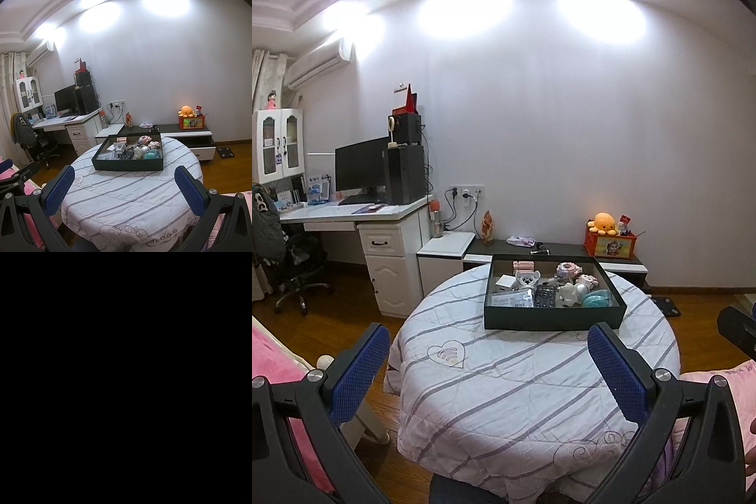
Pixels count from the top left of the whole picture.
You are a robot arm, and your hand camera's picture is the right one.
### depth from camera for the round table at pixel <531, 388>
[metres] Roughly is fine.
Roughly 0.31 m.

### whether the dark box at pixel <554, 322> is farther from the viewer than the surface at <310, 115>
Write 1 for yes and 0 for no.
0

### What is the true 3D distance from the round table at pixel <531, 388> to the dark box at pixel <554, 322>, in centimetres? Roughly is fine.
Straight line: 14 cm.

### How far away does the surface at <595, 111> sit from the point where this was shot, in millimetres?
Estimated at 1343 mm.

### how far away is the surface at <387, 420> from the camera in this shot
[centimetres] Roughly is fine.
Approximately 76 cm.

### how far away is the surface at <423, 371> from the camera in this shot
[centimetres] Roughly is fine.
Roughly 33 cm.

